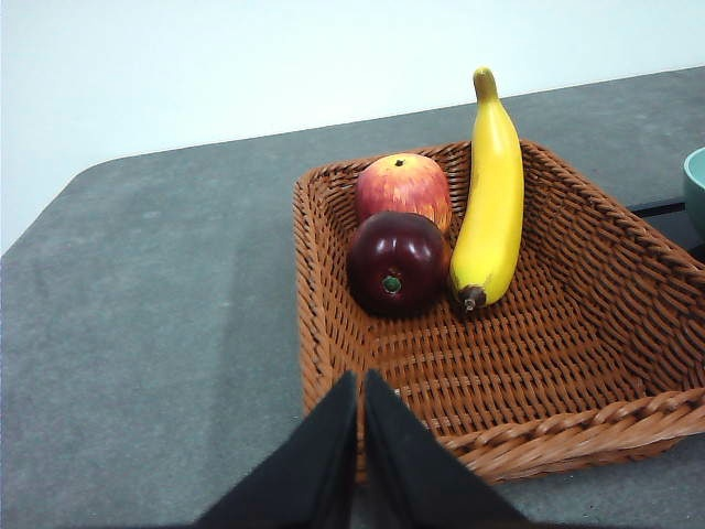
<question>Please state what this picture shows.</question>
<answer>The picture shows a brown woven basket on a grey surface, holding a banana, a red and yellow apple, and a dark purple round fruit.</answer>
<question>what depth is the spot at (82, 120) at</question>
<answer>641 mm</answer>
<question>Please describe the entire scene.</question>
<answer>A brown wicker basket containing three pieces of fruit rests on a grey surface, with a pale background behind it. Dark gripper fingers extend into view at the bottom, and part of a pale green object is visible at the right edge.</answer>
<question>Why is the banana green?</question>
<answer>The banana is yellow, not green.</answer>
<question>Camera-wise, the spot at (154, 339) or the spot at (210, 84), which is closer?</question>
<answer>the spot at (154, 339)</answer>
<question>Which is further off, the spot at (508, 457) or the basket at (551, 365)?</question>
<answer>the basket at (551, 365)</answer>
